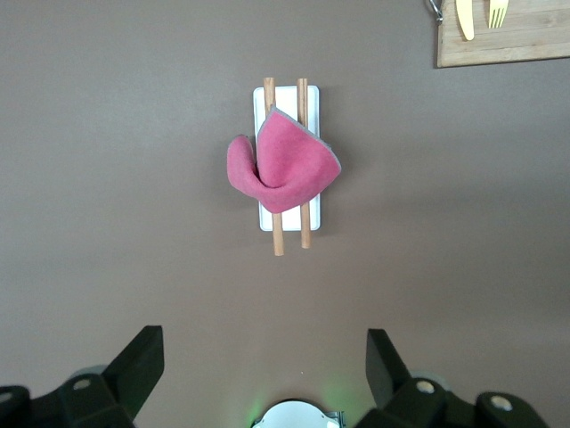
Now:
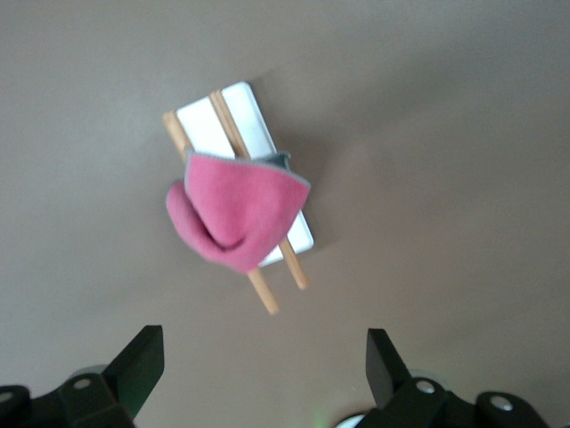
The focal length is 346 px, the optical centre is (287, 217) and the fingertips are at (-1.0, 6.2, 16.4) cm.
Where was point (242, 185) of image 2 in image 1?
[298, 147]
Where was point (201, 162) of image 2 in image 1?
[279, 118]
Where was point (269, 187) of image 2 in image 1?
[316, 155]
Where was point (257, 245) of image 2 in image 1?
[293, 192]
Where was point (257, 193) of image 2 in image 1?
[306, 156]
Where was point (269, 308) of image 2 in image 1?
[276, 250]
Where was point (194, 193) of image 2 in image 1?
[262, 140]
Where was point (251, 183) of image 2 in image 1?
[305, 147]
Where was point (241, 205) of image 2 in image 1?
[291, 161]
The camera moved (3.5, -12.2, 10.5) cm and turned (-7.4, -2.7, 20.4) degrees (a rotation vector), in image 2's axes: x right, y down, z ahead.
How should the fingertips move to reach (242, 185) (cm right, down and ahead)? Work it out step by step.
Same point in image 1: (298, 147)
Lens distortion: small
Corrected for the turn = (298, 147) rotated by (7.4, 2.7, -20.4) degrees = (281, 97)
Parallax in y = 97 - 185 = -88 px
Pixels from centre = 97 - 217 = -120 px
Depth = (focal length * move down - pixels from centre * move ahead) / parallax = (346 * (-12.2) - (-120) * 10.5) / (-88) = (-4221.2 - (-1260)) / (-88) = -2961.2 / (-88) = 33.6 cm
Right of the camera = (x - centre x) * depth / focal length = (242 - 287) * 33.6 / 346 = -4.4 cm
Down from the camera = (y - centre y) * depth / focal length = (185 - 217) * 33.6 / 346 = -3.1 cm
From the fingertips = (right, down, depth) - fingertips = (-4.4, -3.1, 33.6) - (-1.0, 6.2, 16.4) = (-3.4, -9.3, 17.2) cm
Between the fingers? no
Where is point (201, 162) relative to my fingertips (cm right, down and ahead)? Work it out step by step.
Same point in image 1: (279, 118)
Lens distortion: small
Corrected for the turn = (279, 118) rotated by (7.4, 2.7, -20.4) degrees = (251, 75)
Parallax in y = 75 - 162 = -87 px
Pixels from centre = 75 - 217 = -142 px
Depth = (focal length * move down - pixels from centre * move ahead) / parallax = (346 * (-12.2) - (-142) * 10.5) / (-87) = (-4221.2 - (-1491)) / (-87) = -2730.2 / (-87) = 31.4 cm
Right of the camera = (x - centre x) * depth / focal length = (201 - 287) * 31.4 / 346 = -7.8 cm
Down from the camera = (y - centre y) * depth / focal length = (162 - 217) * 31.4 / 346 = -5.0 cm
From the fingertips = (right, down, depth) - fingertips = (-7.8, -5.0, 31.4) - (-1.0, 6.2, 16.4) = (-6.8, -11.2, 15.0) cm
Between the fingers? no
